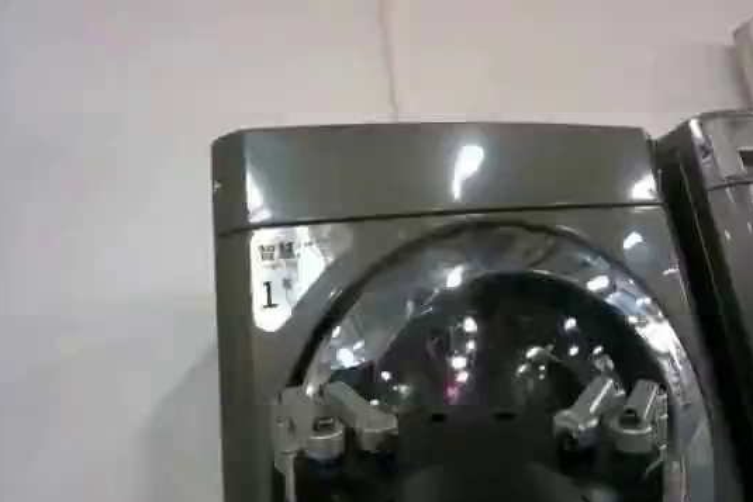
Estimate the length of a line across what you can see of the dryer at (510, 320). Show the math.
True span ≈ 63.4 cm
Endpoints: (218, 320), (693, 320)
Span in pixels = 693 - 218 = 475 px
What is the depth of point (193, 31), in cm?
128.8
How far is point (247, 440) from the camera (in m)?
0.488
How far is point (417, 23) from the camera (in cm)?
151.8
